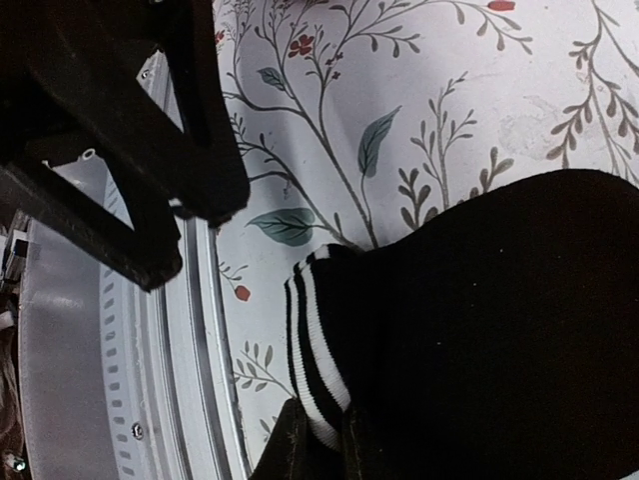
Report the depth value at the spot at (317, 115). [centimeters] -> 13.3 cm
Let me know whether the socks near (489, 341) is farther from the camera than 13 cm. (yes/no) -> no
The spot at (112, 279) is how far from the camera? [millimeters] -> 198 mm
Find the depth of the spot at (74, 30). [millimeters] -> 43 mm
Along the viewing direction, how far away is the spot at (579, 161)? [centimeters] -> 7.7 cm
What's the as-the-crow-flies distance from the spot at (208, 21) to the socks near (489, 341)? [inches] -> 4.6 in
